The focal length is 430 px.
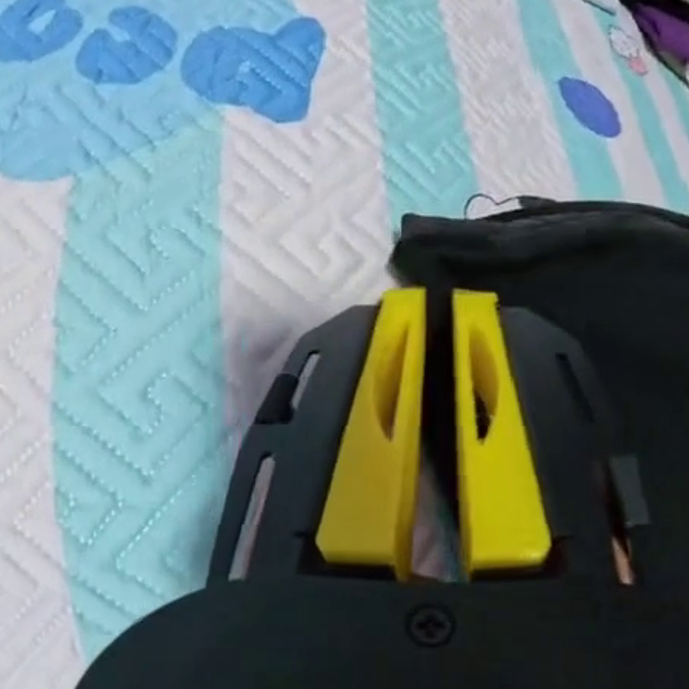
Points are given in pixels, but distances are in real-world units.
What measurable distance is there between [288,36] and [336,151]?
3.62 inches

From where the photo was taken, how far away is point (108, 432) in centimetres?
16.5

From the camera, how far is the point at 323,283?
210mm

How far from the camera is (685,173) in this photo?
400 millimetres

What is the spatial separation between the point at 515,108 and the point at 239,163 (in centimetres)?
23.2

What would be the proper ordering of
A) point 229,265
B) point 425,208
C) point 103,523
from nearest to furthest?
point 103,523 → point 229,265 → point 425,208

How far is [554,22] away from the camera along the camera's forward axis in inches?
14.11

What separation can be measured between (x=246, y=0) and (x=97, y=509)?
0.293 metres

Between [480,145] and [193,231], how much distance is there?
20.2cm

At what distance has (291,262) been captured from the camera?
206 millimetres

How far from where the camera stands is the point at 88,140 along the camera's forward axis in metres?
0.183

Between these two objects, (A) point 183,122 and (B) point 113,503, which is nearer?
(B) point 113,503

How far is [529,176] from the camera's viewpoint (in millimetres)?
283

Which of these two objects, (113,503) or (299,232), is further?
(299,232)

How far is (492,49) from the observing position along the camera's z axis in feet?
0.995

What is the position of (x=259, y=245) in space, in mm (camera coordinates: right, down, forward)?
(-41, -46, 203)

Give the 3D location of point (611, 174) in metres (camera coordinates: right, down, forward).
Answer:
(0.245, -0.157, 0.329)

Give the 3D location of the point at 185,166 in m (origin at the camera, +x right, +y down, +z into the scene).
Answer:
(-0.081, -0.084, 0.198)

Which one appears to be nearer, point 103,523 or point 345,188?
point 103,523

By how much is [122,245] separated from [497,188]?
0.230 meters

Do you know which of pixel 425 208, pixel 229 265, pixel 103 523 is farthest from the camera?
pixel 425 208

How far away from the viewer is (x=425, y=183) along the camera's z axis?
245 mm

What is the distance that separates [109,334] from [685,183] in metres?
0.589
